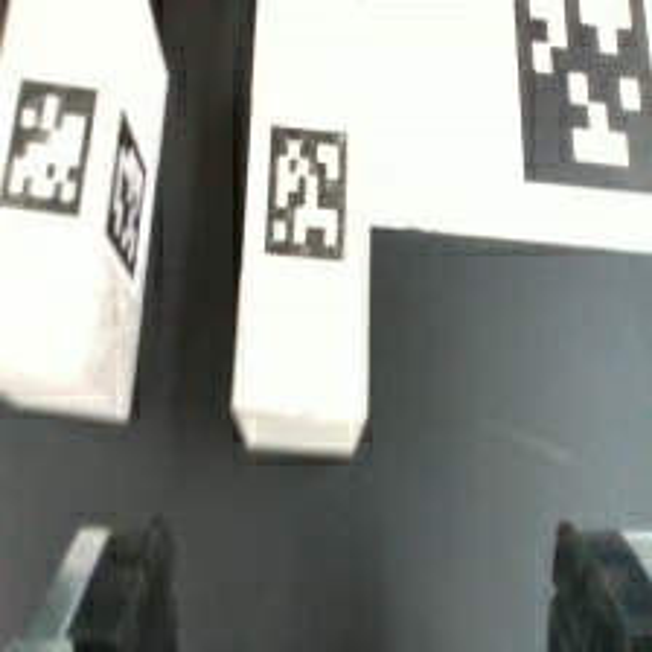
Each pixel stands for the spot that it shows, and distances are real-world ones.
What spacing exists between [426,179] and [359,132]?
0.039 m

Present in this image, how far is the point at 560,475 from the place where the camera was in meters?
0.135

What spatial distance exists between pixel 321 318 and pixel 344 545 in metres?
0.041

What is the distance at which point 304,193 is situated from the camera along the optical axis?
0.377 ft

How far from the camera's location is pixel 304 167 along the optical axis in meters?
0.116

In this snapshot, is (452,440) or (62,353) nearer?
(62,353)

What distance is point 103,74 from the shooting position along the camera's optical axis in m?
0.116

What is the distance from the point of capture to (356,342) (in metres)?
0.109

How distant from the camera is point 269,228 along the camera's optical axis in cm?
11.3

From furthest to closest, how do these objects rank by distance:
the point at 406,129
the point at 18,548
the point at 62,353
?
the point at 406,129
the point at 18,548
the point at 62,353

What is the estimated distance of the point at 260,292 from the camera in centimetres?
11.0

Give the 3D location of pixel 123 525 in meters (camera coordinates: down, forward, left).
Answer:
(0.031, 0.126, 0.057)

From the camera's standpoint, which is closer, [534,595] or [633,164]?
[534,595]

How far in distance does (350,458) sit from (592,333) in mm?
79

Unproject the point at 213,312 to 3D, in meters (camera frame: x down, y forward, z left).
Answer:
(-0.001, 0.138, 0.035)

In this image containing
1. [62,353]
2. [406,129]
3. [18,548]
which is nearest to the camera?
[62,353]

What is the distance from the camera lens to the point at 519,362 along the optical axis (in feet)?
0.462

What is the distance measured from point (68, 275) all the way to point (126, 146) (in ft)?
0.088

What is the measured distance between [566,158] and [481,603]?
8.7 centimetres

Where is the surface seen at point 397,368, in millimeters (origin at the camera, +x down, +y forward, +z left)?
(8, 138, -20)

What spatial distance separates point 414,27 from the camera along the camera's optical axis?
0.523ft

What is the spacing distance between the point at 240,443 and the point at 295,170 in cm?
4.7

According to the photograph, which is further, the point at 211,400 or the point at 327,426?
the point at 211,400
